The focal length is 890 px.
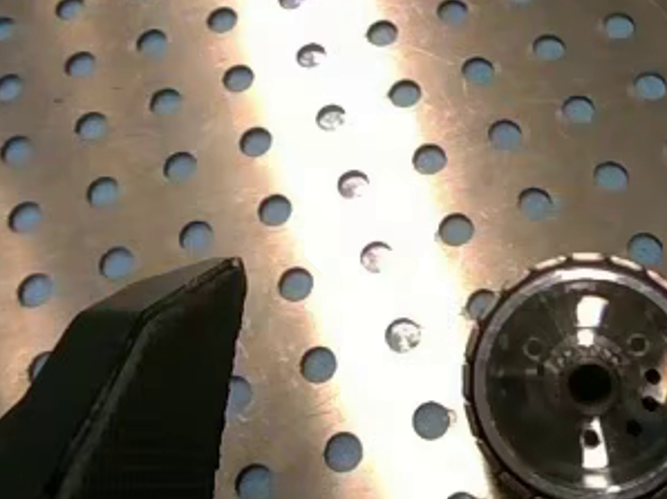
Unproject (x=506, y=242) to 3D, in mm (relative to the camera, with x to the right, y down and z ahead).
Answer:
(32, -1, 160)

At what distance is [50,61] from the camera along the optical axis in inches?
7.74

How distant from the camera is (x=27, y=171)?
18.9 cm

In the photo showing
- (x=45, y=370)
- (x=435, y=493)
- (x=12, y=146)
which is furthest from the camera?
(x=12, y=146)

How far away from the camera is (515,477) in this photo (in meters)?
0.127

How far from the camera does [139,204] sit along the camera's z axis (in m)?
0.180

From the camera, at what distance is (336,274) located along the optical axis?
165mm

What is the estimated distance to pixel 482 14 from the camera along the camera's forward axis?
0.581 ft

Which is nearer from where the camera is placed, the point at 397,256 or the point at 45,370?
the point at 45,370

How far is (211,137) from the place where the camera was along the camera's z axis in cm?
18.1

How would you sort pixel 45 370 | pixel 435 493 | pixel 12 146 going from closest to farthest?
1. pixel 45 370
2. pixel 435 493
3. pixel 12 146

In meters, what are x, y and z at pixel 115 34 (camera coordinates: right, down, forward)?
(-0.048, -0.047, 0.196)

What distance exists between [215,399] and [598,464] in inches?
2.28

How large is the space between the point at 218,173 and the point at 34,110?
4.6 centimetres

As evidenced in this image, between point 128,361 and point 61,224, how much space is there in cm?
11.2

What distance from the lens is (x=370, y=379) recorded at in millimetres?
157

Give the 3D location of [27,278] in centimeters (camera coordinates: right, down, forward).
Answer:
(-5.9, 0.5, 18.0)

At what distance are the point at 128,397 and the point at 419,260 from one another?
93 millimetres

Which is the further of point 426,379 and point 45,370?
point 426,379

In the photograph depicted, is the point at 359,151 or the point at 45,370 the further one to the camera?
the point at 359,151

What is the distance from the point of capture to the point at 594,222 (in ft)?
0.518

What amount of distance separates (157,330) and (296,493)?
78mm

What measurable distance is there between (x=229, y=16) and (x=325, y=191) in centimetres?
5.0
